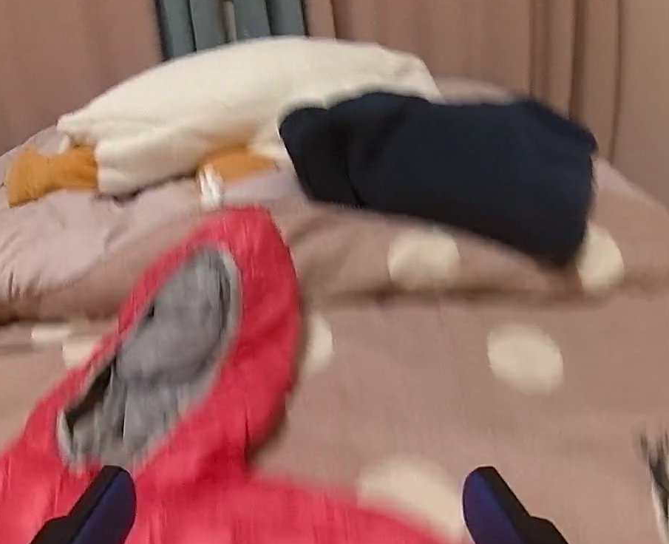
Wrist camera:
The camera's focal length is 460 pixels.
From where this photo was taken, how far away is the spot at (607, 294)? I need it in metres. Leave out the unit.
0.397
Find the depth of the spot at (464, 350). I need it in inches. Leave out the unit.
14.1
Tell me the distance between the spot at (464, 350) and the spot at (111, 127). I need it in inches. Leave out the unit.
20.3
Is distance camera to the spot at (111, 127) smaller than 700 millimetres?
yes
